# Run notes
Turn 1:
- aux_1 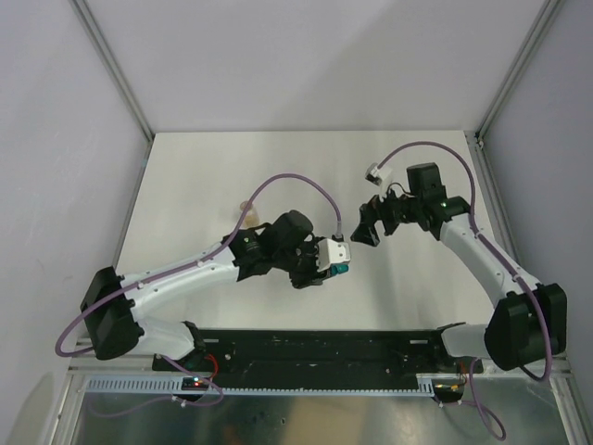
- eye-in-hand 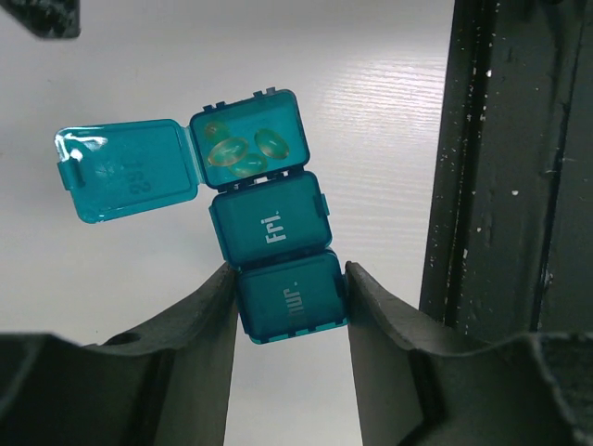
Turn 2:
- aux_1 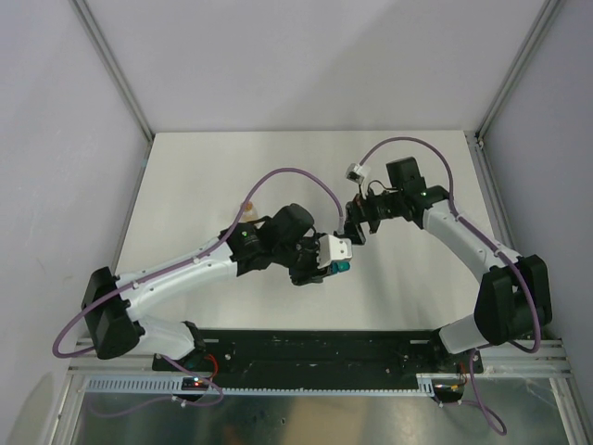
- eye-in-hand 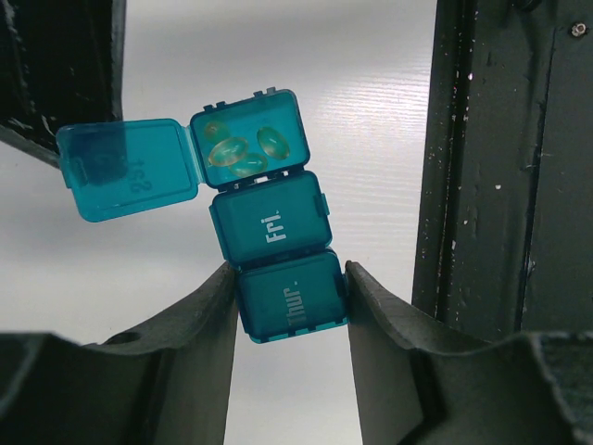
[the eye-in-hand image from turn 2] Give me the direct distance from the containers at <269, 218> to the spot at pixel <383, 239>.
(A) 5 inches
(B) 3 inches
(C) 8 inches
C

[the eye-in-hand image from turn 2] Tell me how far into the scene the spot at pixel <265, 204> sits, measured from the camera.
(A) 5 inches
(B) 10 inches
A

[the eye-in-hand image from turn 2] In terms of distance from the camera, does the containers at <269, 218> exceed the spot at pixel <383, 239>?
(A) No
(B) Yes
A

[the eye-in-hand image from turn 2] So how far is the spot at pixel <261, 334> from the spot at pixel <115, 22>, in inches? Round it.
4 inches

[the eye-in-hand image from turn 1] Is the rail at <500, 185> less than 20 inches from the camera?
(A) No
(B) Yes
B

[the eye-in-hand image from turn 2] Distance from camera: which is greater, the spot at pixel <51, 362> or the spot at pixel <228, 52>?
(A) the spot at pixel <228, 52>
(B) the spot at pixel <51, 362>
A

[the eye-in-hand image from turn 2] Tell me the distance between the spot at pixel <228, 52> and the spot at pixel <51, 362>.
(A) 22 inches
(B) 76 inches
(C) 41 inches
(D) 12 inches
D

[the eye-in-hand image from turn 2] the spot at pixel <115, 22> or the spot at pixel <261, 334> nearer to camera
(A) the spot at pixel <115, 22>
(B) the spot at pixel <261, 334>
A

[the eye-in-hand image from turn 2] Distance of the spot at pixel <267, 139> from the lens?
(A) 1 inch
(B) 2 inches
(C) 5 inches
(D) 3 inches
C

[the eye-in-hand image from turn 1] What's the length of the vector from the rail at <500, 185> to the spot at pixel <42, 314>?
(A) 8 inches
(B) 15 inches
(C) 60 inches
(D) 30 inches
B

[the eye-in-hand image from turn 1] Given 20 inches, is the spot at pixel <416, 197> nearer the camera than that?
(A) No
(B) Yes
B

